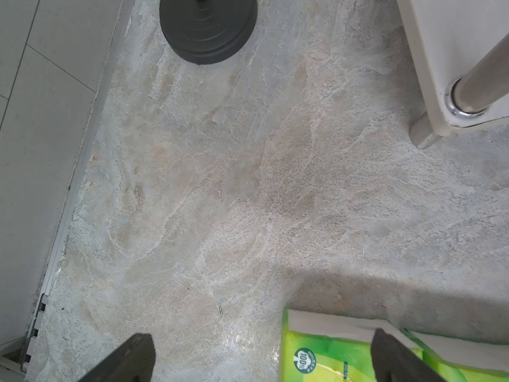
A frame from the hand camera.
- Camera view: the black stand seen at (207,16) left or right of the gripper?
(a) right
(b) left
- (b)
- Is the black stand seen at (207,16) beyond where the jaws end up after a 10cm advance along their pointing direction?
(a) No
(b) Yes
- (b)
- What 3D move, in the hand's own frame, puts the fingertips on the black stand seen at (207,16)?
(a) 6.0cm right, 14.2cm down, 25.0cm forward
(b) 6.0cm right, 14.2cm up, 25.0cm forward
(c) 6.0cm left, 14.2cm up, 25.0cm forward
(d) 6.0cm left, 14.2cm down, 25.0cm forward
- (c)
